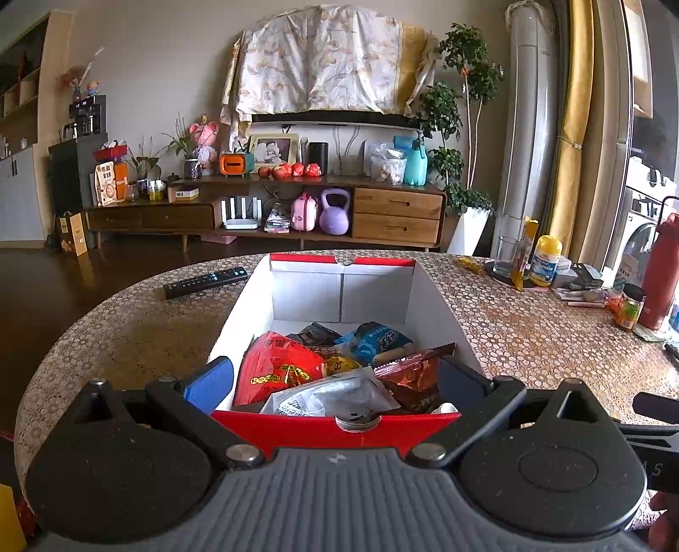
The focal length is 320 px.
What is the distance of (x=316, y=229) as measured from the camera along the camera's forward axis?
6.038ft

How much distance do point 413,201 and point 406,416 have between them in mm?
1620

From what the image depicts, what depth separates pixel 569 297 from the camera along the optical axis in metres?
0.563

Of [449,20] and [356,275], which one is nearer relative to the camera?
[356,275]

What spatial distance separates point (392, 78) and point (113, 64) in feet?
6.989

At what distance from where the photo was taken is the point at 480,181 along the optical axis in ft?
5.713

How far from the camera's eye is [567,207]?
138.1 centimetres

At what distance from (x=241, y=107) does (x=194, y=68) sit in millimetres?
571

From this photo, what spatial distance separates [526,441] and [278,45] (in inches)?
83.93

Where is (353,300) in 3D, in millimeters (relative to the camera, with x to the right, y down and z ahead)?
(24, 25, 450)

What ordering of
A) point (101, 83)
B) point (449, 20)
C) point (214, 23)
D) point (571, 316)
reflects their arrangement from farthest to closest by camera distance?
point (101, 83) > point (214, 23) > point (449, 20) > point (571, 316)

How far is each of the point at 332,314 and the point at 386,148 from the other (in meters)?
1.450

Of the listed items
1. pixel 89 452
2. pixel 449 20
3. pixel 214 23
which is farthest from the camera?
pixel 214 23

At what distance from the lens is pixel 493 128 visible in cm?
158.2

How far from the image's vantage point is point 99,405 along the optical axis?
73 millimetres

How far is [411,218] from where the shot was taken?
67.37 inches

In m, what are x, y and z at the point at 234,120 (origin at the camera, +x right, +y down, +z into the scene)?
(-0.623, -0.988, 1.688)

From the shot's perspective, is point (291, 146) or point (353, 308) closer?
point (353, 308)

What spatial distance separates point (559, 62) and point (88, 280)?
3.058m

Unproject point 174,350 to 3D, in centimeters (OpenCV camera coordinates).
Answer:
(-22.0, 9.1, 38.6)

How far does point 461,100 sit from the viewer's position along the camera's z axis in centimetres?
153.0

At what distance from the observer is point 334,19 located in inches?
54.32

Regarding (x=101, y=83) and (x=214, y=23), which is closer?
(x=214, y=23)
